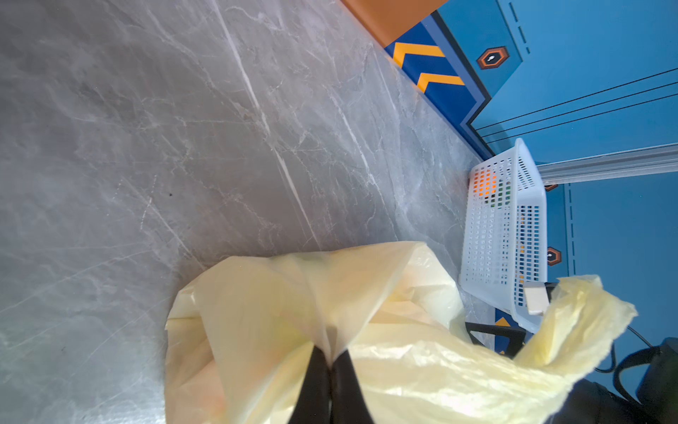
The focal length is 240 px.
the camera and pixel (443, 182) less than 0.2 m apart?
No.

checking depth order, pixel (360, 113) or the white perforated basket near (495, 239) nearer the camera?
Pixel (360, 113), by the look of it.

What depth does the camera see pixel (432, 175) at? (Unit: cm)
Its depth is about 47.0 cm.

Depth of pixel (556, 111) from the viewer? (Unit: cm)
Around 49.2 cm.

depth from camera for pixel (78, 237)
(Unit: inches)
About 6.4 in from the camera.

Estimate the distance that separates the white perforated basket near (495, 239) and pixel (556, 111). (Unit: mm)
The distance is about 285 mm.

